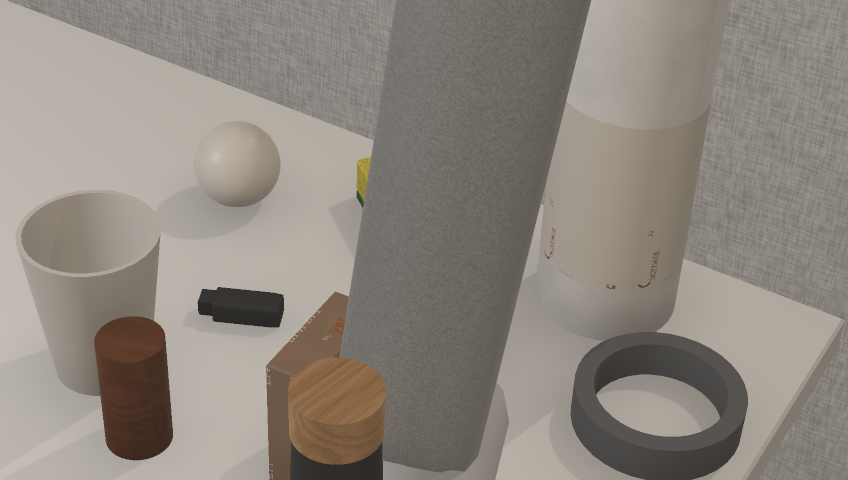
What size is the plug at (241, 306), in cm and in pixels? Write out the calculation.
Real size ≈ 5.2 cm
Endpoints: (198, 302), (283, 311)
Apparent size = √((283 − 198)² + (311 − 302)²) = 85 px
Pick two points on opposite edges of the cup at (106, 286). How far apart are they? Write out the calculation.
Real size ≈ 6.9 cm
Endpoints: (37, 308), (157, 271)
Apparent size = √((157 − 37)² + (308 − 271)²) = 126 px
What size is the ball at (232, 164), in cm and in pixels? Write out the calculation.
Real size ≈ 5.6 cm
Endpoints: (194, 164), (280, 164)
Apparent size = 280 − 194 = 86 px
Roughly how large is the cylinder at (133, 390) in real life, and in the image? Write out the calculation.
Real size ≈ 8.0 cm
Endpoints: (127, 317), (139, 459)
Apparent size = √((139 − 127)² + (459 − 317)²) = 143 px
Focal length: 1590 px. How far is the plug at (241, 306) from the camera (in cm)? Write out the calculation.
Depth = focal length × real size / apparent size = 1590 × 5.2 / 85 = 97.3 cm
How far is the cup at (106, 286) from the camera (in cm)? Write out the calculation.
Depth = focal length × real size / apparent size = 1590 × 6.9 / 126 = 87.1 cm
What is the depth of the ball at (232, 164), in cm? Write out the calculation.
Depth = focal length × real size / apparent size = 1590 × 5.6 / 86 = 103.5 cm
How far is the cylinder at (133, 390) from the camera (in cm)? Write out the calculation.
Depth = focal length × real size / apparent size = 1590 × 8.0 / 143 = 89.0 cm
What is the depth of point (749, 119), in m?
1.325
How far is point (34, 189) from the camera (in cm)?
106.6
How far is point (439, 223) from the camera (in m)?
0.608
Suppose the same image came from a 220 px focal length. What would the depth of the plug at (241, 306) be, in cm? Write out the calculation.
Depth = focal length × real size / apparent size = 220 × 5.2 / 85 = 13.5 cm
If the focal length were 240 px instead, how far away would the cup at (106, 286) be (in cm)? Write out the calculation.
Depth = focal length × real size / apparent size = 240 × 6.9 / 126 = 13.1 cm
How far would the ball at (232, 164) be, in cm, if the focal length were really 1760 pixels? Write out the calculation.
Depth = focal length × real size / apparent size = 1760 × 5.6 / 86 = 114.6 cm
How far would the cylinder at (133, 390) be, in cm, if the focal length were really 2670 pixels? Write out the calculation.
Depth = focal length × real size / apparent size = 2670 × 8.0 / 143 = 149.4 cm
